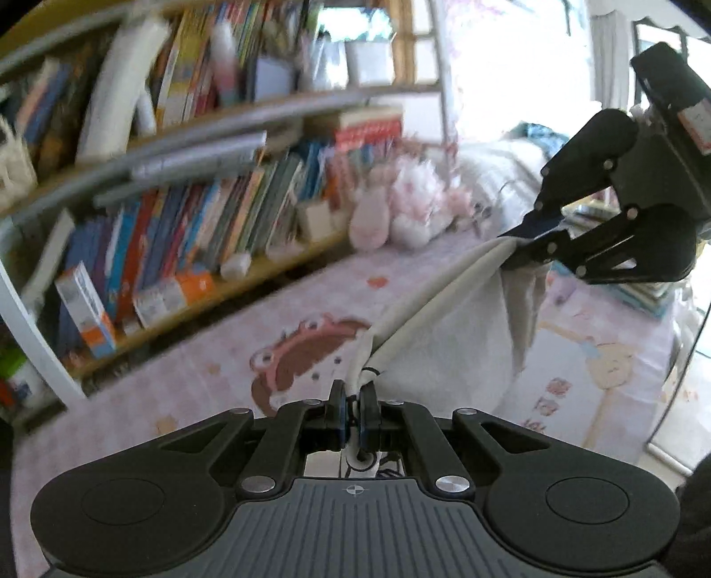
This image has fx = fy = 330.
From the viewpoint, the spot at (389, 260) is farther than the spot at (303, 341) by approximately 15.4 cm.
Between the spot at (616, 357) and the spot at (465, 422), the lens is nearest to the spot at (465, 422).
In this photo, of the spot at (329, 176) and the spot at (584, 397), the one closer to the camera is the spot at (584, 397).
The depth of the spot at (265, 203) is 58.5 cm.
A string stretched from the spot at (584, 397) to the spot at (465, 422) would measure 34.1 cm.
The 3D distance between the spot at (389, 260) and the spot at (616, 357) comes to 42.7 cm.
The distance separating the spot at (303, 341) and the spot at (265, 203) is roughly 28.6 cm.
